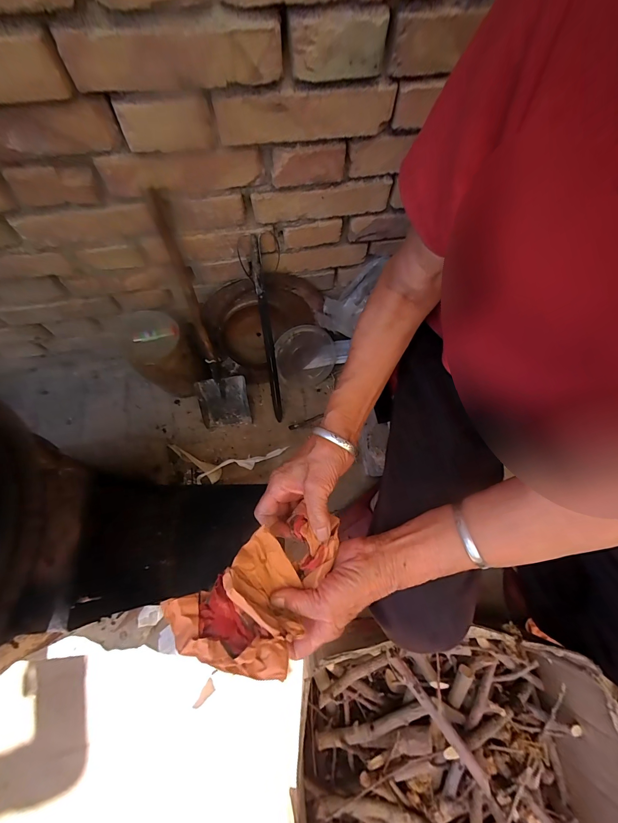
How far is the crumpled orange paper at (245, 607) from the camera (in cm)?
30.0
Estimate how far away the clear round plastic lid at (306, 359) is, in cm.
82.3
